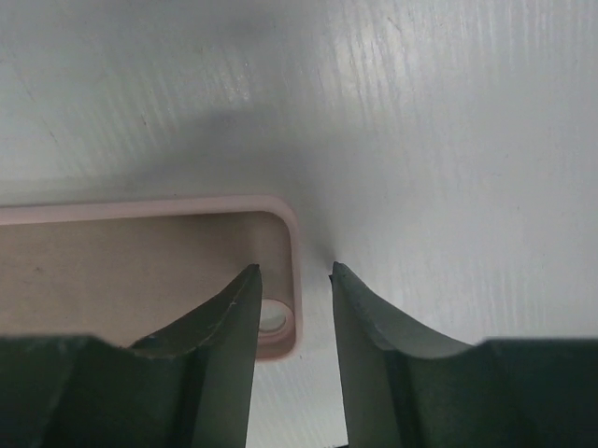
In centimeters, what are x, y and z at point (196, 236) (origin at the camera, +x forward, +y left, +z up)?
(14.9, 4.2, -0.3)

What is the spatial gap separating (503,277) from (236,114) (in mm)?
134

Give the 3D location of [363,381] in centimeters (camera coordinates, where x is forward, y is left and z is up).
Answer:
(7.6, -1.3, -3.2)

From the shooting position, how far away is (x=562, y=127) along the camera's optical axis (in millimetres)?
135

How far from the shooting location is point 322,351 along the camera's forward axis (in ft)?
0.58

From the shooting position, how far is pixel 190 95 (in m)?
0.13

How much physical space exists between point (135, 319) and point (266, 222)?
0.08m

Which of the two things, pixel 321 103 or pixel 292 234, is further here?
pixel 292 234

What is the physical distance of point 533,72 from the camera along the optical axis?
12.7cm

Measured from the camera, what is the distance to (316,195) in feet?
0.47

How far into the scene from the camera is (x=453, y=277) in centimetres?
16.2

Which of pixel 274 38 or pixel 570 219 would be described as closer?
pixel 274 38

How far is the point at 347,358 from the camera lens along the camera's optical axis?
102 mm

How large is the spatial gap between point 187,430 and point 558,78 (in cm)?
15.6

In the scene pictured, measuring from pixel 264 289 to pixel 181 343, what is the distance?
0.09 meters

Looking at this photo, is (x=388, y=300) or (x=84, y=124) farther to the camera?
(x=388, y=300)

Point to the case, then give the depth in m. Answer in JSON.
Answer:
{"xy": [131, 262], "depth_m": 0.152}

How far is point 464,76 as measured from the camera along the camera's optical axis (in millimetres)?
127
